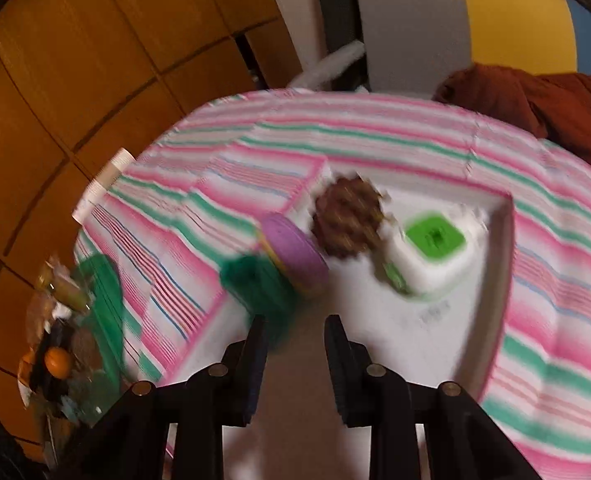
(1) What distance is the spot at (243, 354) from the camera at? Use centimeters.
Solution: Around 8.8 cm.
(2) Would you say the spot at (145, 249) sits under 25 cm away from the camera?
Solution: no
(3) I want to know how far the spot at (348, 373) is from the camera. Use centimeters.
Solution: I'd say 7.7 cm.
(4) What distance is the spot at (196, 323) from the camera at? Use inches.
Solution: Close to 8.4 in.
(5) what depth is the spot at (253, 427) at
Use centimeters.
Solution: Roughly 14.4 cm from the viewpoint.
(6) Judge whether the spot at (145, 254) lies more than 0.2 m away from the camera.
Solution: yes
